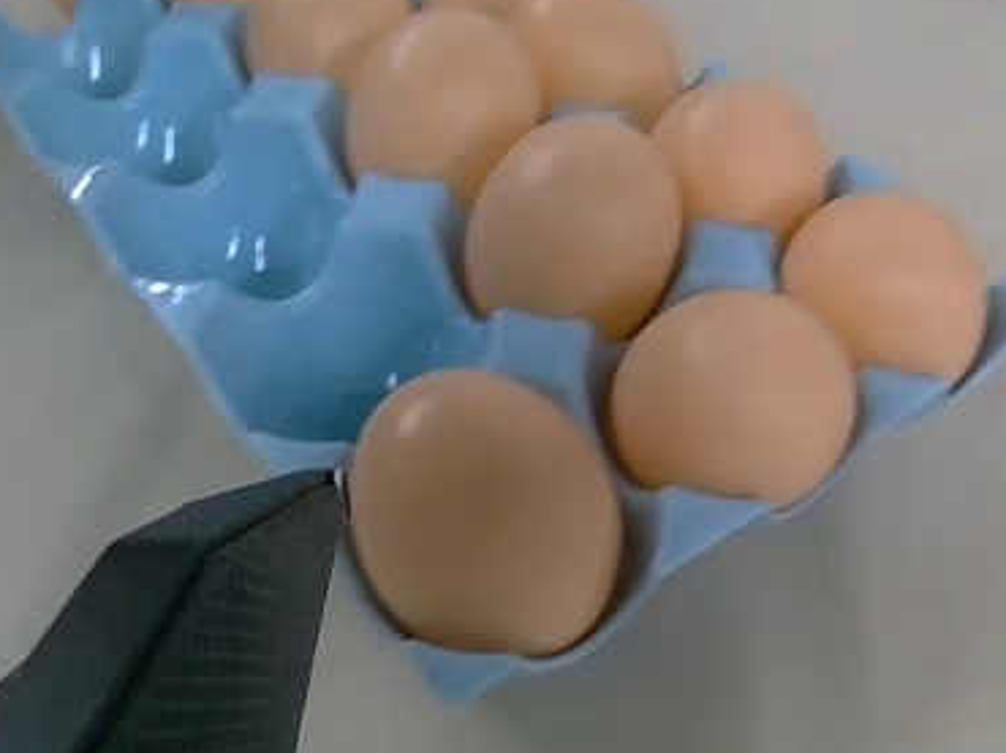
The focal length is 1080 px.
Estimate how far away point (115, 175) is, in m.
0.221
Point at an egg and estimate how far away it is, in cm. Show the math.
Position in the image: (485, 517)
Edges: (485, 373), (485, 651)
Apparent size = 651 − 373 = 278 px
Actual size ≈ 4.3 cm
Depth = focal length × actual size / apparent size = 1080 × 4.3 / 278 = 16.7 cm
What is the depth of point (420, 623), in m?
0.162
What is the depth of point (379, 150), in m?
0.228
